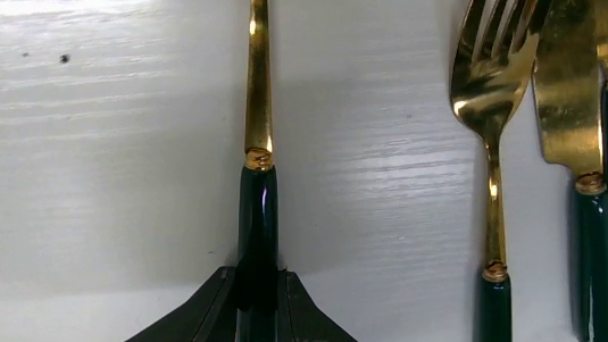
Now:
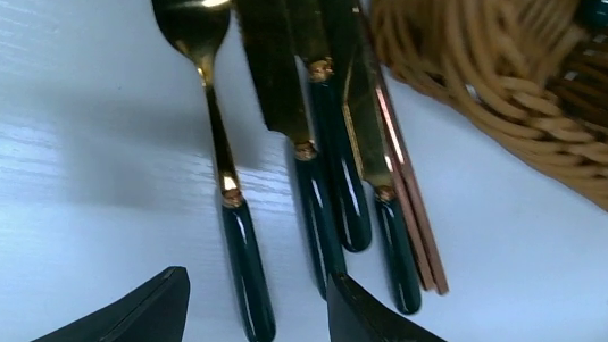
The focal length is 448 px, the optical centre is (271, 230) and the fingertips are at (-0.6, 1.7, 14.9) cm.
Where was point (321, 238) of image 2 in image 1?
[595, 282]
